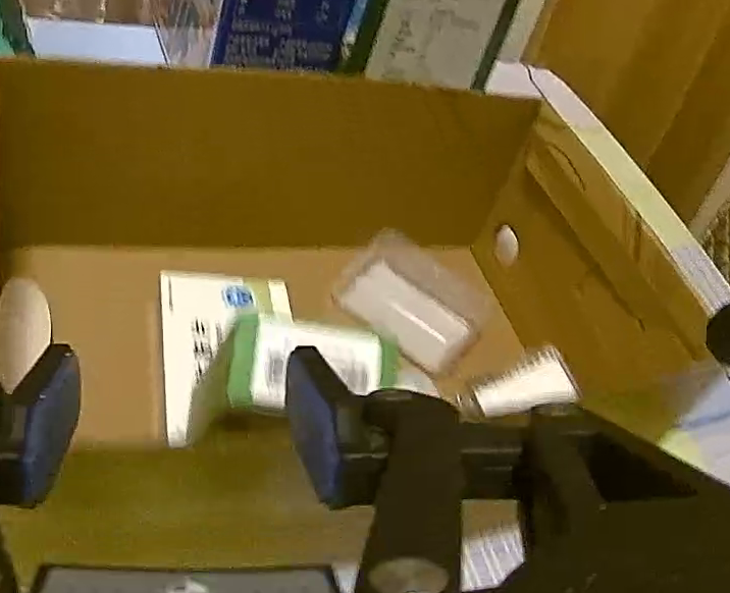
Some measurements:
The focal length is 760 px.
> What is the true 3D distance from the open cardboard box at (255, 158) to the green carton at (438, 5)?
188 mm
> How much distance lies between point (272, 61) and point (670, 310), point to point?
302 mm
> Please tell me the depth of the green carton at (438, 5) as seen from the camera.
495 mm
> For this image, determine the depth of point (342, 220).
470 mm
